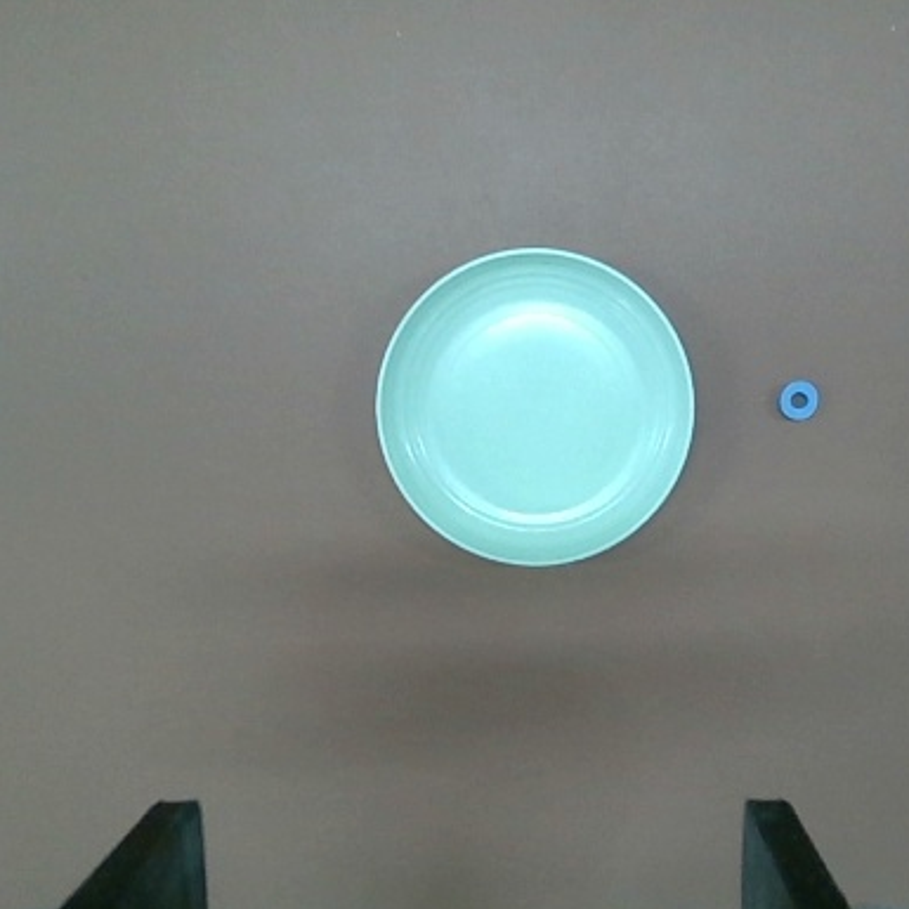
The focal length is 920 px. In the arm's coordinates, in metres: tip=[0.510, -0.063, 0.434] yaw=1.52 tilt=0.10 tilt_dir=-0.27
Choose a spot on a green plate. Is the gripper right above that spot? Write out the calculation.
Green plate: at (534, 407)
Spot straight below the gripper: (531, 448)
Offset right in the picture ~ 0.003 m
Offset up in the picture ~ 0.026 m
Picture right, in the arm's axes = (cos(yaw), sin(yaw)) = (cos(1.52), sin(1.52)) = (0.051, 0.999)
Picture up, in the arm's axes = (-sin(yaw), cos(yaw)) = (-0.999, 0.051)
Move = offset right * picture right + offset up * picture up = 0.003 * (0.051, 0.999) + 0.026 * (-0.999, 0.051) = (-0.026, 0.004) m
Target = tip + move = (0.510, -0.063) + (-0.026, 0.004) = (0.484, -0.059) m
Distance to move = sqrt((-0.026)**2 + 0.004**2) = 0.026 m
Lined up (within 0.02 m)? 0.026 >= 0.02, so no
